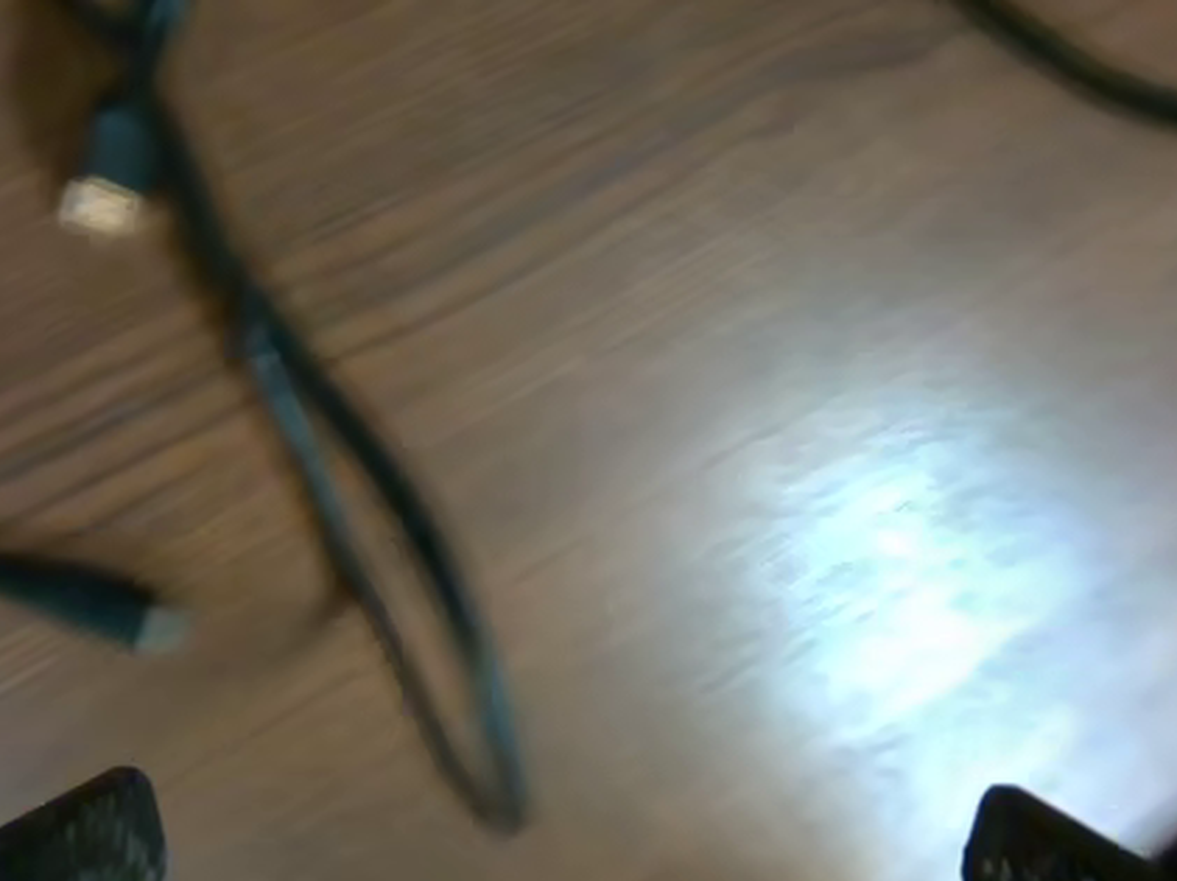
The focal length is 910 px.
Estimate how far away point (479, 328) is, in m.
0.233
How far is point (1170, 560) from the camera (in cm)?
31.7
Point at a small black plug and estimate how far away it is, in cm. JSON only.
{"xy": [113, 185], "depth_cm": 19.9}
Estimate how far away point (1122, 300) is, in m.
0.288
